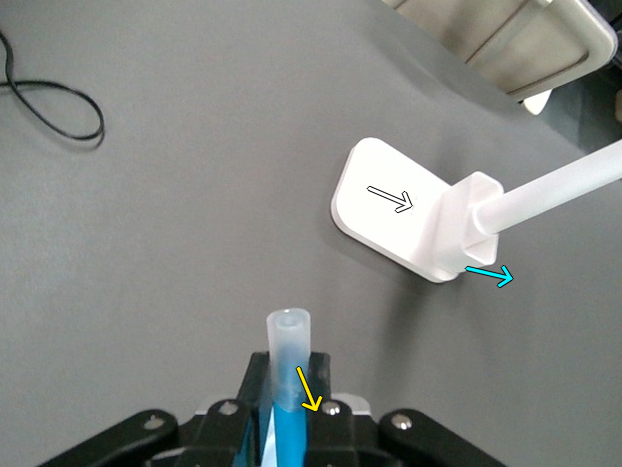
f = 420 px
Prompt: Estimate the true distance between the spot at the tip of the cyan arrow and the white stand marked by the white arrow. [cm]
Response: approx 17.9 cm

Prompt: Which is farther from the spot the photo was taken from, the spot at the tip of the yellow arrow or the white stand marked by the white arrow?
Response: I think the white stand marked by the white arrow.

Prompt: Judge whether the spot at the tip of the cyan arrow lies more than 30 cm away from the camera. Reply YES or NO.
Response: YES

